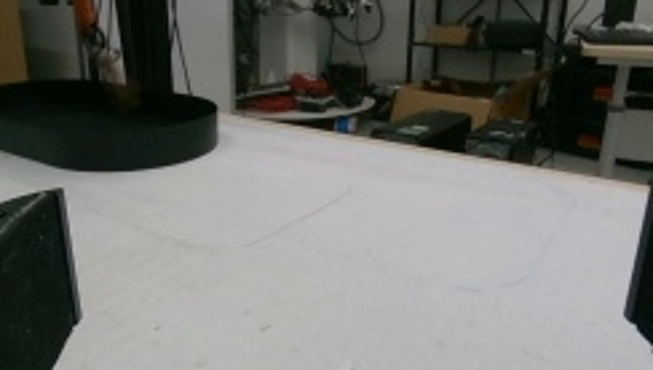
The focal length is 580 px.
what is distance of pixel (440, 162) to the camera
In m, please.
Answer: It's roughly 0.465 m from the lens.
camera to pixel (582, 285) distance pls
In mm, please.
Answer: About 280 mm from the camera.
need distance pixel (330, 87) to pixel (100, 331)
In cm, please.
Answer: About 307.4 cm, straight-line.
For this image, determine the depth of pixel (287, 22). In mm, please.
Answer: Roughly 3061 mm.
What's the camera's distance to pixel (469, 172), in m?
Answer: The camera is 0.437 m from pixel (469, 172).
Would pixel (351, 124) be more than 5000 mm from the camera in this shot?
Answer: No
